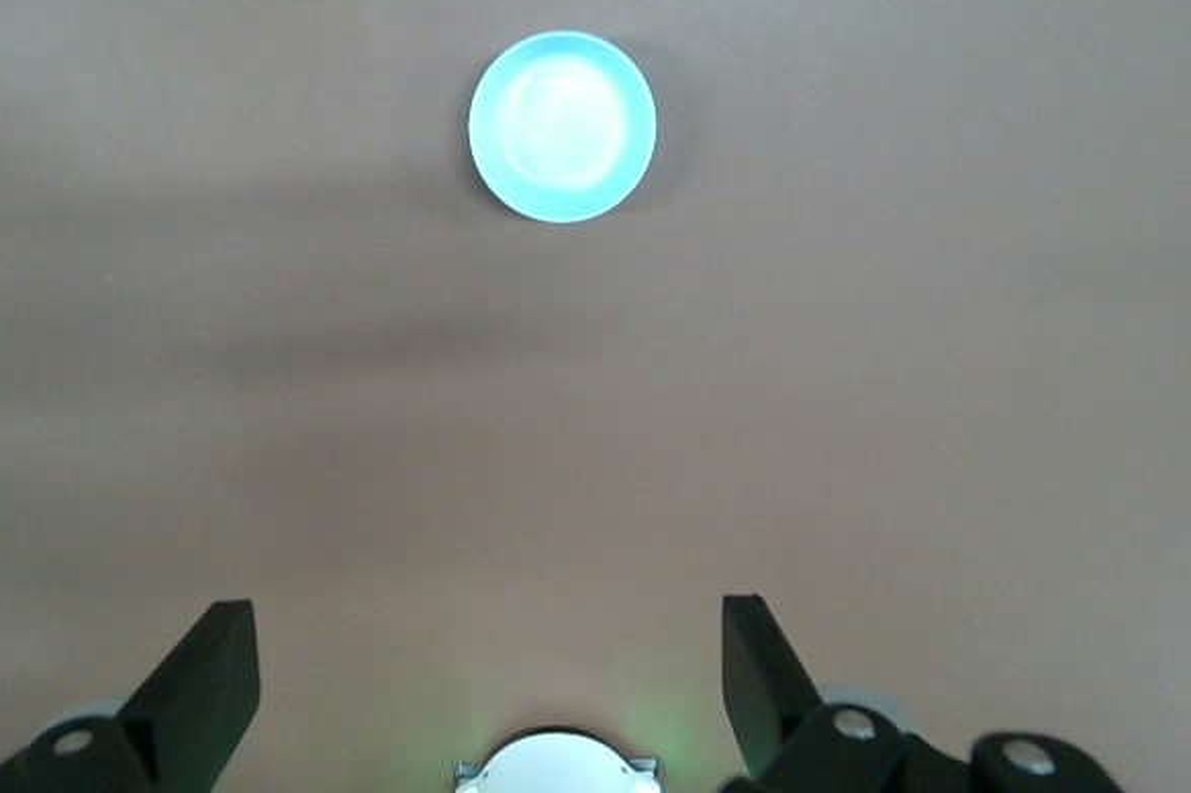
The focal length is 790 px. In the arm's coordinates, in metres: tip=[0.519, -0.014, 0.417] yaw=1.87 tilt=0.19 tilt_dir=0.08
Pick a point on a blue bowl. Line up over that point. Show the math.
Blue bowl: at (562, 113)
Spot straight below the gripper: (545, 228)
Offset right in the image ≈ 0.013 m
Offset up in the image ≈ 0.081 m
Image right, in the arm's axes = (cos(yaw), sin(yaw)) = (cos(1.87), sin(1.87)) = (-0.295, 0.956)
Image up, in the arm's axes = (-sin(yaw), cos(yaw)) = (-0.956, -0.295)
Move = offset right × image right + offset up × image up = 0.013 × (-0.295, 0.956) + 0.081 × (-0.956, -0.295) = (-0.081, -0.011) m
Target = tip + move = (0.519, -0.014) + (-0.081, -0.011) = (0.438, -0.025) m
Length of the move = √((-0.081)² + (-0.011)²) = 0.082 m
Lined up before the move (within 0.02 m)? 0.082 ≥ 0.02, so no
